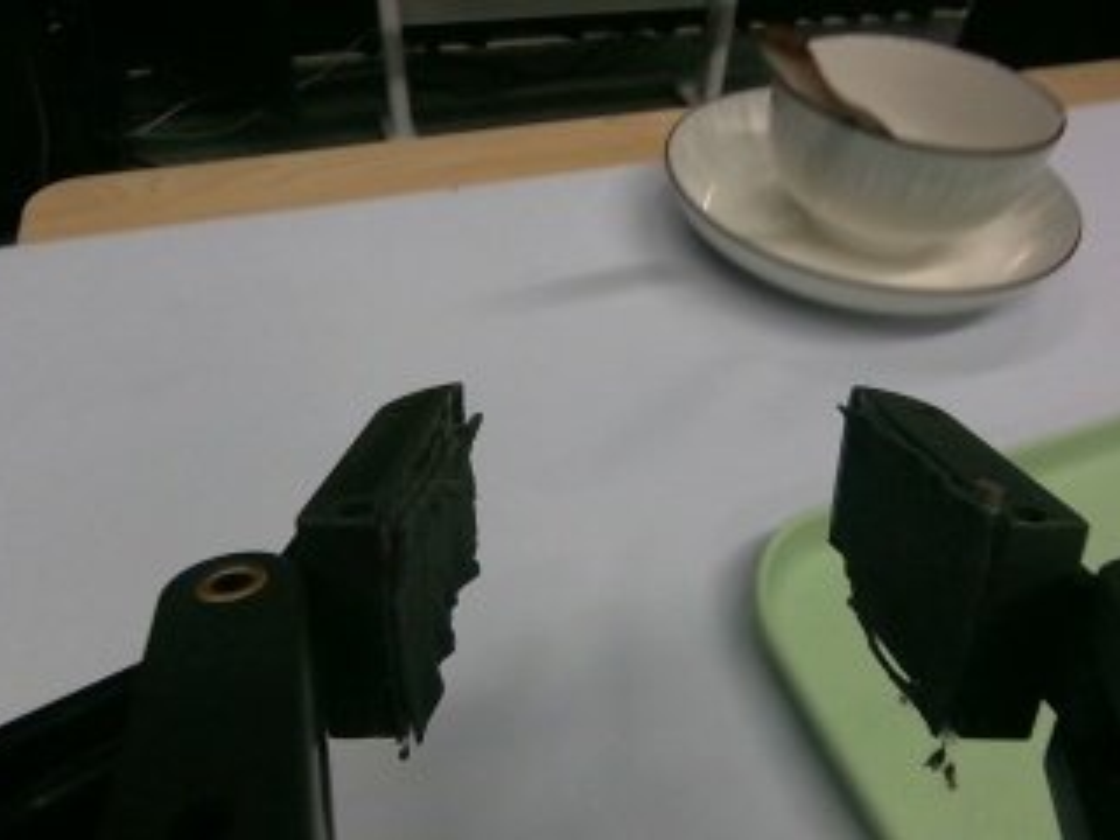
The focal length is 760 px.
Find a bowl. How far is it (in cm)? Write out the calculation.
Pixel: (897, 190)
Edge pixels: (771, 99), (1024, 191)
Apparent size = √((1024 - 771)² + (191 - 99)²) = 269 px
Actual size ≈ 10.3 cm
Distance from the camera = focal length × actual size / apparent size = 760 × 10.3 / 269 = 29.1 cm
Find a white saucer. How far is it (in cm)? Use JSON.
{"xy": [999, 246], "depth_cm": 32.3}
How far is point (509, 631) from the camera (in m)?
0.206
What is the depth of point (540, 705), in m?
0.192
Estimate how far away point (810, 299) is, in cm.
31.9
